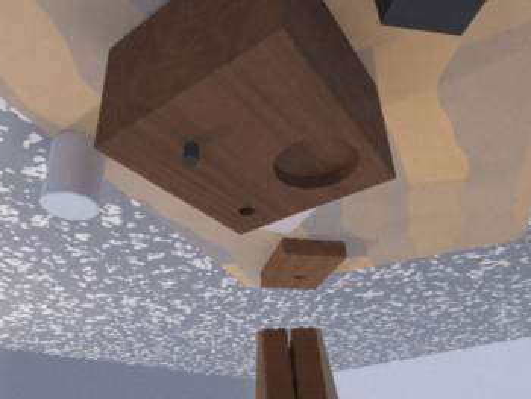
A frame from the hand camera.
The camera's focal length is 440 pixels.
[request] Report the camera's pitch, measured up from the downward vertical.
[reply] about 58 deg
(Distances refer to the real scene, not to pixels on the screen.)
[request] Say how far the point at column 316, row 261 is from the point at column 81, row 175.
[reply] about 24.4 cm
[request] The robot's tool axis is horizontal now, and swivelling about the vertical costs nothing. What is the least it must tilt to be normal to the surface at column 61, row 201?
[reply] about 89 deg
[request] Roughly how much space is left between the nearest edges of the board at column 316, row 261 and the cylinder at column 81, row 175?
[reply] about 18.5 cm
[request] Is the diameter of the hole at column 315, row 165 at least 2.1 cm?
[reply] yes
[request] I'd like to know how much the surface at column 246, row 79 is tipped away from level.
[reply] about 0 deg
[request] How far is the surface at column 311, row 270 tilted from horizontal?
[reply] about 1 deg
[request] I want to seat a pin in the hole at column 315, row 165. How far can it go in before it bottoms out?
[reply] about 0.8 cm
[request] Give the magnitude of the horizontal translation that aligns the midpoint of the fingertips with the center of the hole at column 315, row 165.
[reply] about 4.9 cm
